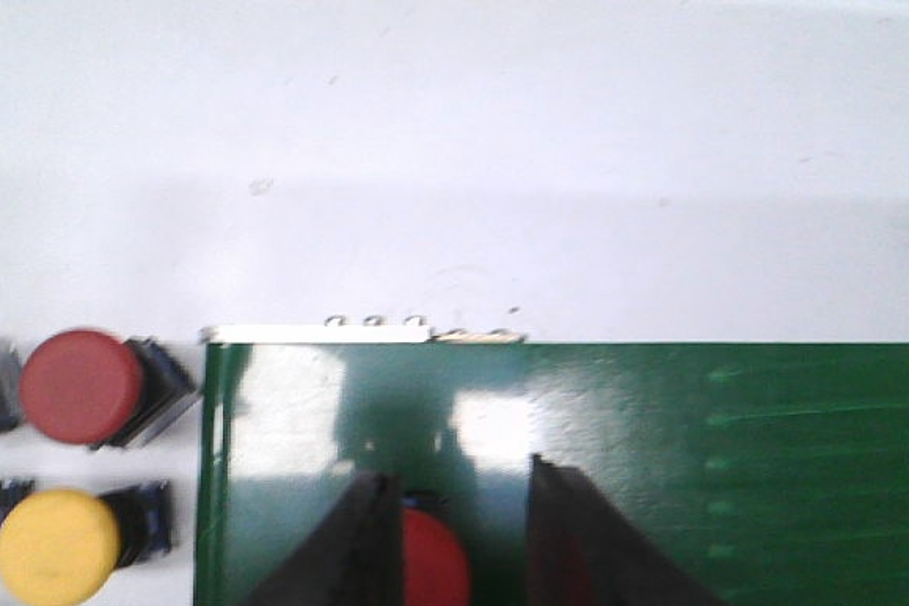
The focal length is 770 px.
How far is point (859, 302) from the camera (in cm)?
34.7
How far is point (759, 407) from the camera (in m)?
0.268
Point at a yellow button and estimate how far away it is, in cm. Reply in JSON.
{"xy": [58, 540], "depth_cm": 24.4}
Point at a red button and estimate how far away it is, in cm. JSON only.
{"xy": [82, 377], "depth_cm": 24.8}
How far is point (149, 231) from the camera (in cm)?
32.6
